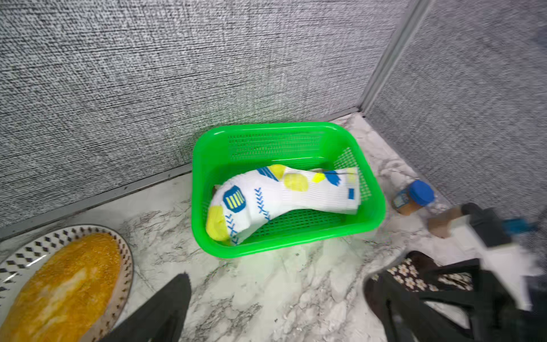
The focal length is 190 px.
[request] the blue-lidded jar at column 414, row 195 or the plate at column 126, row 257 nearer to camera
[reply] The plate.
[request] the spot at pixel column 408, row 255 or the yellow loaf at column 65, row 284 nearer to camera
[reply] The yellow loaf at column 65, row 284.
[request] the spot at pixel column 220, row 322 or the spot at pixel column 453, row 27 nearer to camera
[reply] The spot at pixel column 220, row 322.
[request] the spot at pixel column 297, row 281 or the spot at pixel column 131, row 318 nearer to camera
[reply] The spot at pixel column 131, row 318.
